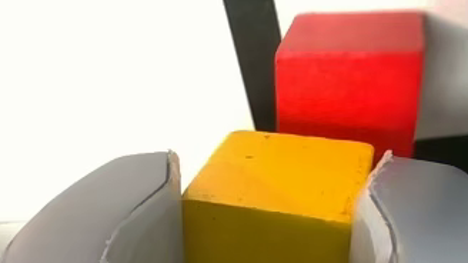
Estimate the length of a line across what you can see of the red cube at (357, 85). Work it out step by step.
Actual size ≈ 3.8 cm
Endpoints: (276, 85), (420, 85)
Apparent size = 420 − 276 = 144 px
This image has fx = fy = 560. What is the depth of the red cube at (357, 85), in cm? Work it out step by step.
Distance = focal length × actual size / apparent size = 560 × 3.8 / 144 = 14.8 cm
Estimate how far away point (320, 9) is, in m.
0.189
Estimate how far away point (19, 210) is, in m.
0.292
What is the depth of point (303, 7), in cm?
19.0
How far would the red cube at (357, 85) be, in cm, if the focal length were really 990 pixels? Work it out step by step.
Distance = focal length × actual size / apparent size = 990 × 3.8 / 144 = 26.1 cm
